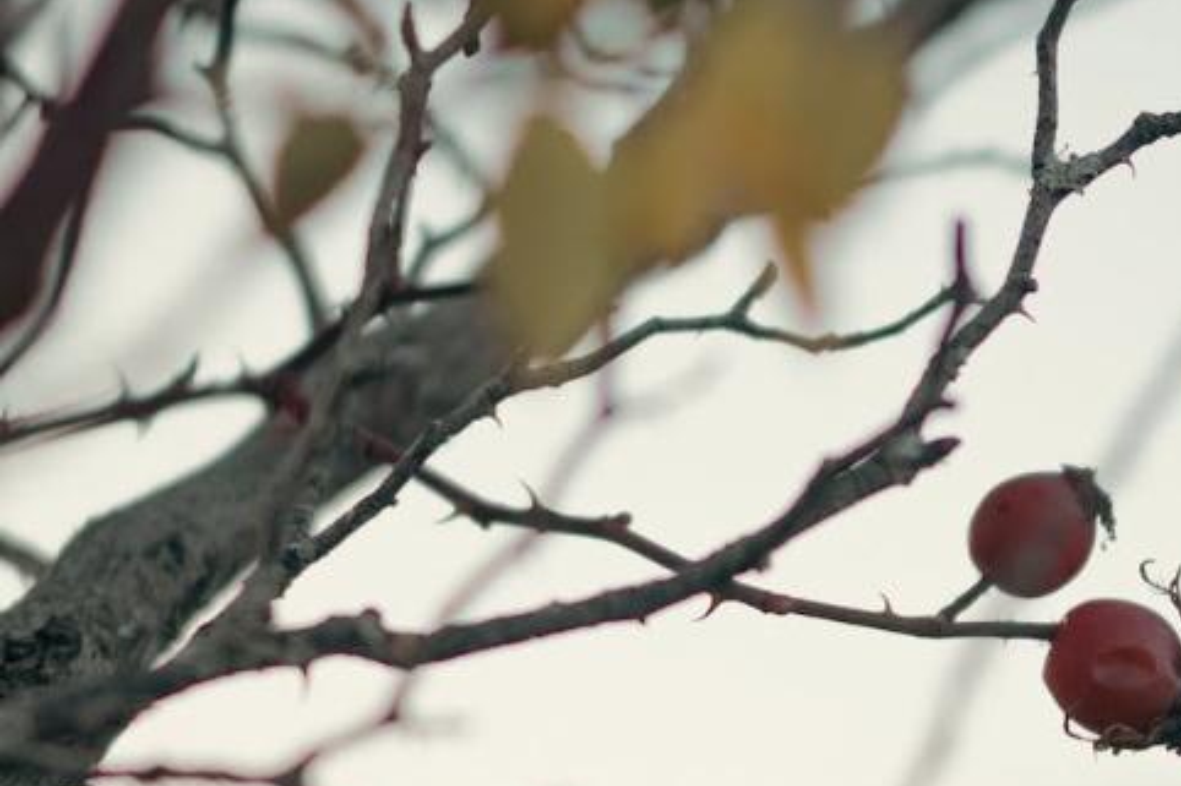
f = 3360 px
Query: Find which of the red berry @ x=1116, y=667 and point x=72, y=128 lies farther from the camera.
Result: Looks like the red berry @ x=1116, y=667.
Query: Can you tell if point x=187, y=586 is closer to the camera than point x=608, y=241?
Result: no
Query: Estimate the real-world distance between the red berry @ x=1116, y=667 and point x=187, y=586. Roughly is fine.
Result: They're about 14 centimeters apart.
Query: I need the actual distance from point x=72, y=128 to point x=574, y=167, not the on-screen one. Roughly is fine.
Result: Around 4 centimeters.
Query: How far is point x=574, y=167 from me, looking through this camera? Roughly is fine.
Result: 28 centimeters or so.
